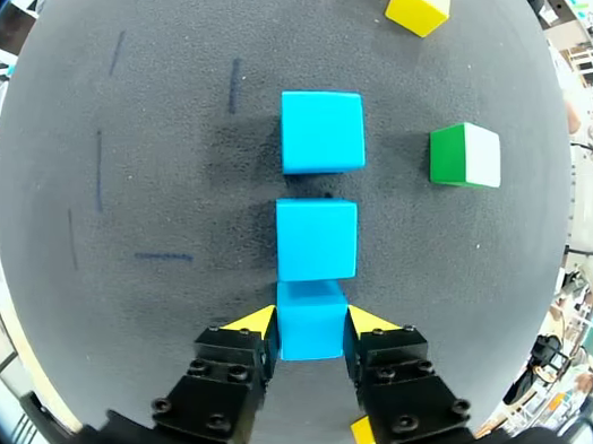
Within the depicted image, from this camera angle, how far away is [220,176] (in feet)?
0.36

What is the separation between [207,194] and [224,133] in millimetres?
31

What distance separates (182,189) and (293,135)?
2.51 inches

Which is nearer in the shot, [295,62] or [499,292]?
[295,62]

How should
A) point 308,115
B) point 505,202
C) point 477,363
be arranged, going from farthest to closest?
1. point 477,363
2. point 505,202
3. point 308,115

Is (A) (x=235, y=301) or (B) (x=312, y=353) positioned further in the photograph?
(A) (x=235, y=301)

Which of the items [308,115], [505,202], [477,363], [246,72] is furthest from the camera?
[477,363]

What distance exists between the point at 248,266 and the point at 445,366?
185 millimetres

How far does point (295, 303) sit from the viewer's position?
9.4 cm

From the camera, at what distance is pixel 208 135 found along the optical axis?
10.5cm

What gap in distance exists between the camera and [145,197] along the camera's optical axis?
0.349 feet

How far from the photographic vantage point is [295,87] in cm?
10.5

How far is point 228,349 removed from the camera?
70 millimetres

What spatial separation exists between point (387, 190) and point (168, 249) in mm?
119

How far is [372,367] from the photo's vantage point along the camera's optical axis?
0.06 m

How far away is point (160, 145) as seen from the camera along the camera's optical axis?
103mm

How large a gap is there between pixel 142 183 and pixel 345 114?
10.4 centimetres

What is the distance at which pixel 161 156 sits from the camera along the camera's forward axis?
0.10m

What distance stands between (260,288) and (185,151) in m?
0.08

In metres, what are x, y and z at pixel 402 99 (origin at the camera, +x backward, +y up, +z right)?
(-0.110, 0.068, 0.058)

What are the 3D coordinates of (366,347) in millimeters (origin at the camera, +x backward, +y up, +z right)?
(-66, -40, 22)

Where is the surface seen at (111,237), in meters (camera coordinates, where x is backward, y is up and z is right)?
(-0.107, -0.010, -0.108)

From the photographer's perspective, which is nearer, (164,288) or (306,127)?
(306,127)
